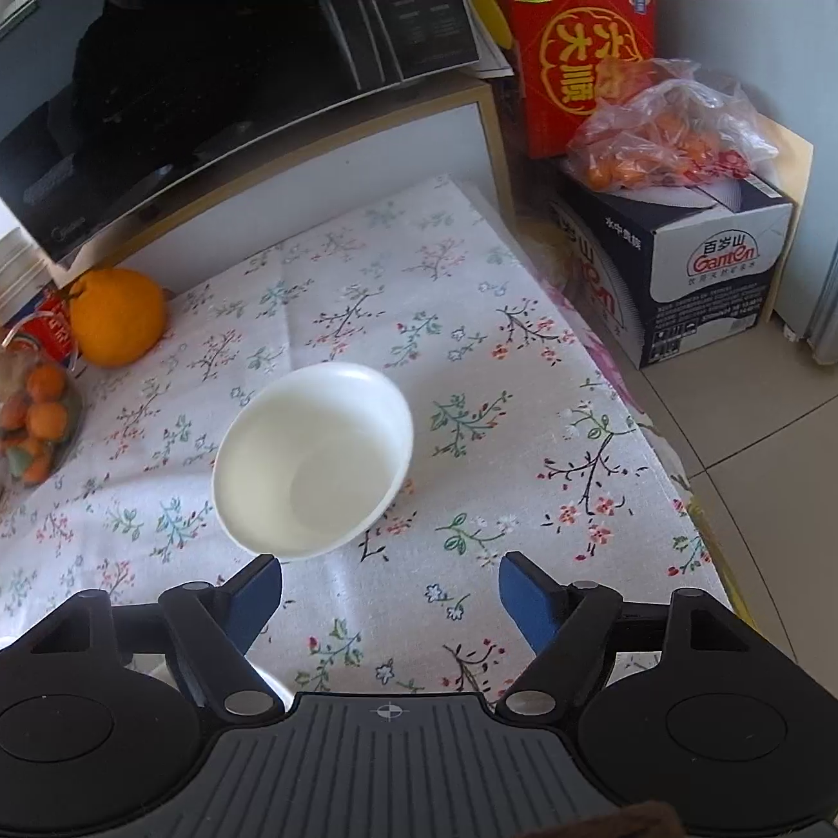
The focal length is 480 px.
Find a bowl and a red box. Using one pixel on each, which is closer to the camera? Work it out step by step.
Bowl: pixel (311, 463), depth ≈ 28.5 cm
Red box: pixel (546, 86), depth ≈ 44.9 cm
Compare the depths: 28.5 < 44.9
Closer to the camera: bowl
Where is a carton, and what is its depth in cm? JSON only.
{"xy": [675, 269], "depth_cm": 45.3}
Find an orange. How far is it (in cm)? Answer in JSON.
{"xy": [117, 309], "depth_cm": 36.4}
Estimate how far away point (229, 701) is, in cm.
5.6
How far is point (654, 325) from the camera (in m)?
0.526
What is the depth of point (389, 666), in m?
0.212
